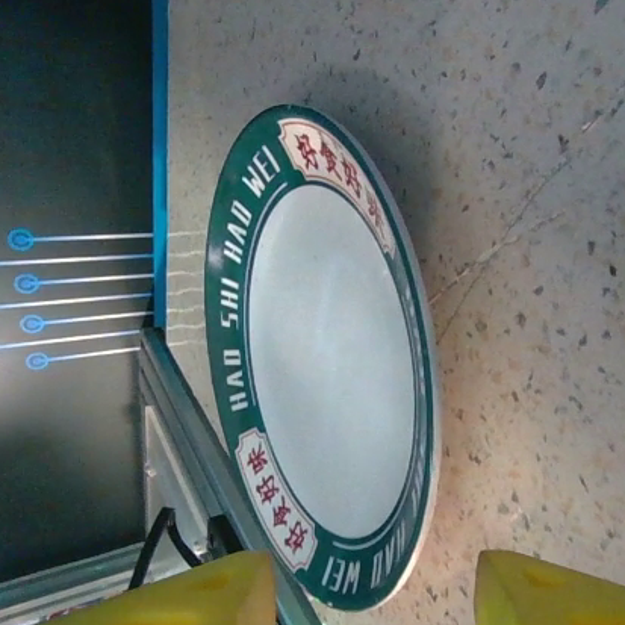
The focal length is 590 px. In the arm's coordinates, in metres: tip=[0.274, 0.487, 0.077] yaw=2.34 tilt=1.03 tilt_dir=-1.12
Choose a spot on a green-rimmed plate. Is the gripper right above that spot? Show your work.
Green-rimmed plate: pixel (327, 348)
Going straight down, the gripper lands at: (623, 491)
Gap right in the picture ≈ -0.124 m
Gap up in the picture ≈ 0.014 m
Picture right, in the arm's axes = (cos(yaw), sin(yaw)) = (cos(2.34), sin(2.34)) = (-0.696, 0.718)
Picture up, in the arm's axes = (-sin(yaw), cos(yaw)) = (-0.718, -0.696)
Move = gap right × picture right + gap up × picture up = -0.124 × (-0.696, 0.718) + 0.014 × (-0.718, -0.696) = (0.076, -0.099) m
New position = tip + move = (0.274, 0.487) + (0.076, -0.099) = (0.350, 0.388) m
Length of the move = √(0.076² + (-0.099)²) = 0.125 m
Lined up (within 0.02 m)? 0.125 ≥ 0.02, so no
